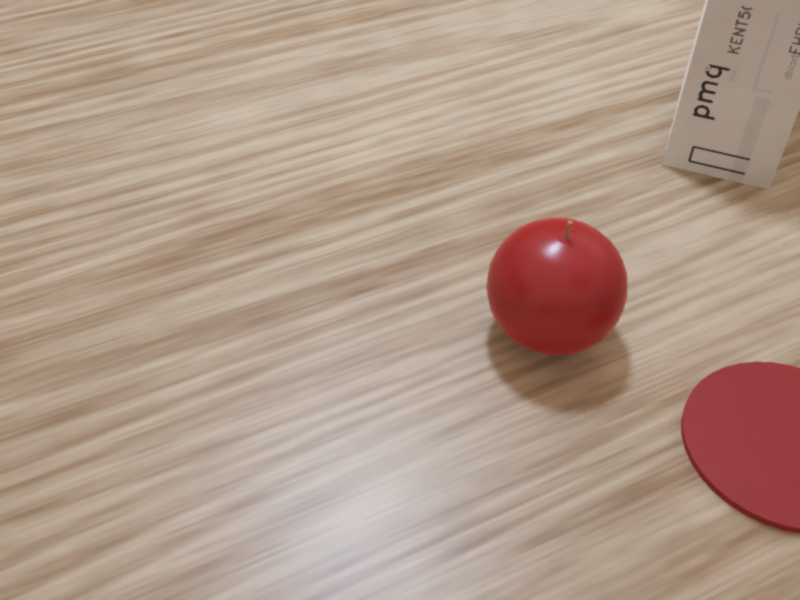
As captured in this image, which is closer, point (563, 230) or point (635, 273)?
point (563, 230)

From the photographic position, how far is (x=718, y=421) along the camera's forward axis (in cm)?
52.8

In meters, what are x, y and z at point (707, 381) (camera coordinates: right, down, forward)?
(0.157, 0.042, 0.546)

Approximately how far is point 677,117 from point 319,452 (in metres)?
0.314

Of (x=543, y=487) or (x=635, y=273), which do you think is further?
(x=635, y=273)

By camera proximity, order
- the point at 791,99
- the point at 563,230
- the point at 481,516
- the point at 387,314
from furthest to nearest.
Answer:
the point at 791,99 > the point at 387,314 > the point at 563,230 > the point at 481,516

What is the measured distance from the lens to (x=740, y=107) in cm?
63.6

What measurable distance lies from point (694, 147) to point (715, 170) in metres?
0.021

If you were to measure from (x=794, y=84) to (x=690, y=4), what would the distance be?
0.781 feet

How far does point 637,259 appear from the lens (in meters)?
0.616

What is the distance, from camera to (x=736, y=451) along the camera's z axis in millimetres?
515

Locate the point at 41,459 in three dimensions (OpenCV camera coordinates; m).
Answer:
(-0.166, 0.074, 0.496)

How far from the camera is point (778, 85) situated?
0.620m

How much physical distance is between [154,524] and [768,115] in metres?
0.419

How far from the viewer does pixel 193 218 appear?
621 mm

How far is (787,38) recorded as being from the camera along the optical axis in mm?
599

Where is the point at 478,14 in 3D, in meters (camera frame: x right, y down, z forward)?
(0.059, -0.214, 0.802)

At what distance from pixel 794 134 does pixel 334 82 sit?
12.19 inches

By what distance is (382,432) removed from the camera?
51.7 cm

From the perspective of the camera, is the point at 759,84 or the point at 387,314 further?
the point at 759,84

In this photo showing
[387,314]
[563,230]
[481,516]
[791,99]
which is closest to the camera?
[481,516]

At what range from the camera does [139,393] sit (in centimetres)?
52.7

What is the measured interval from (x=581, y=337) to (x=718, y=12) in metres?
0.215
